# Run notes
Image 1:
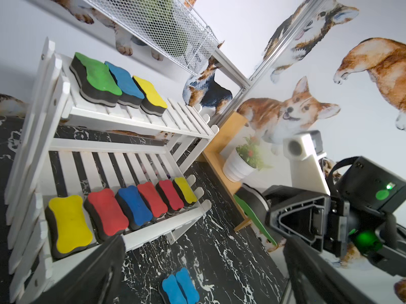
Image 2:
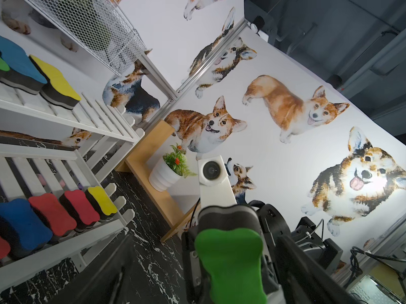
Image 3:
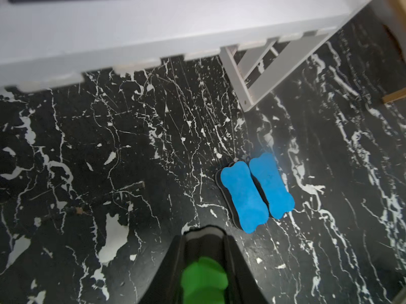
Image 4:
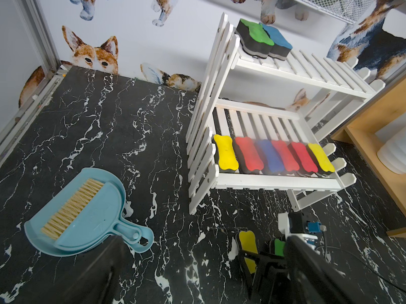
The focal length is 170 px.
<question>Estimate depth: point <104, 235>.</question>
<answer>~292 millimeters</answer>
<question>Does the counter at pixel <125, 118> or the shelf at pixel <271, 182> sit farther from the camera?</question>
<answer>the counter</answer>
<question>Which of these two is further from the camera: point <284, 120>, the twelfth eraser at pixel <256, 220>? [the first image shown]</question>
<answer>point <284, 120></answer>
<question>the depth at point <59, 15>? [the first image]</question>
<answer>~353 millimeters</answer>
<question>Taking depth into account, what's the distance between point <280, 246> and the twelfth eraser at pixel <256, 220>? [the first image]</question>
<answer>~650 millimeters</answer>
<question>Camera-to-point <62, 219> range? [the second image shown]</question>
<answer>~262 millimeters</answer>
